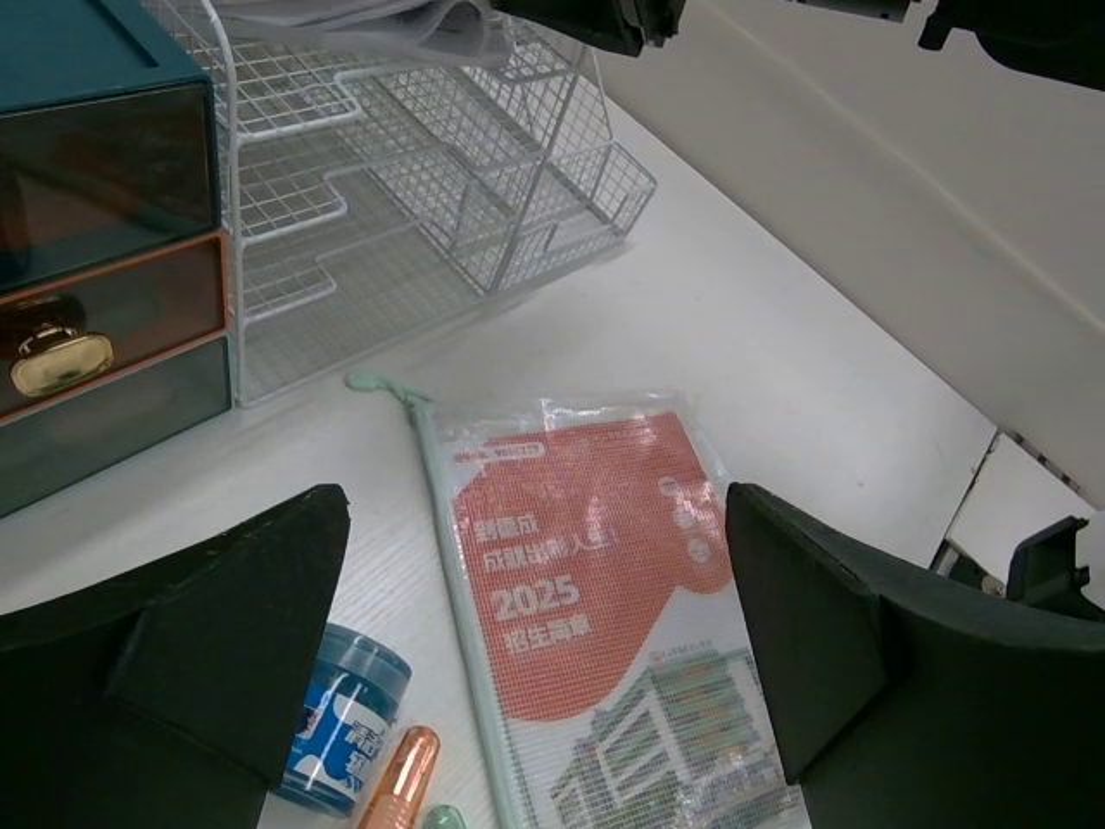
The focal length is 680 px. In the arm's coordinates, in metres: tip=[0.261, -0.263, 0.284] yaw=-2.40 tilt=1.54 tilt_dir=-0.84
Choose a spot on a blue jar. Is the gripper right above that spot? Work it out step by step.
Blue jar: at (358, 681)
Spot straight below the gripper: (383, 750)
Gap right in the picture ≈ -0.021 m
Gap up in the picture ≈ 0.019 m
Picture right, in the arm's axes = (cos(yaw), sin(yaw)) = (cos(-2.40), sin(-2.40)) = (-0.737, -0.675)
Picture up, in the arm's axes = (-sin(yaw), cos(yaw)) = (0.675, -0.737)
Move = gap right × picture right + gap up × picture up = -0.021 × (-0.737, -0.675) + 0.019 × (0.675, -0.737) = (0.028, 0.000) m
Target = tip + move = (0.261, -0.263) + (0.028, 0.000) = (0.289, -0.263) m
Length of the move = √(0.028² + 0.000²) = 0.028 m
Lined up (within 0.02 m)? 0.028 ≥ 0.02, so no
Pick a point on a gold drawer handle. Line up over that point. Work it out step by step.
Gold drawer handle: at (59, 358)
Spot straight below the gripper: (383, 750)
Gap right in the picture ≈ -0.170 m
Gap up in the picture ≈ 0.121 m
Picture right, in the arm's axes = (cos(yaw), sin(yaw)) = (cos(-2.40), sin(-2.40)) = (-0.737, -0.675)
Picture up, in the arm's axes = (-sin(yaw), cos(yaw)) = (0.675, -0.737)
Move = gap right × picture right + gap up × picture up = -0.170 × (-0.737, -0.675) + 0.121 × (0.675, -0.737) = (0.207, 0.026) m
Target = tip + move = (0.261, -0.263) + (0.207, 0.026) = (0.468, -0.237) m
Length of the move = √(0.207² + 0.026²) = 0.209 m
Lined up before moving (within 0.02 m)? 0.209 ≥ 0.02, so no
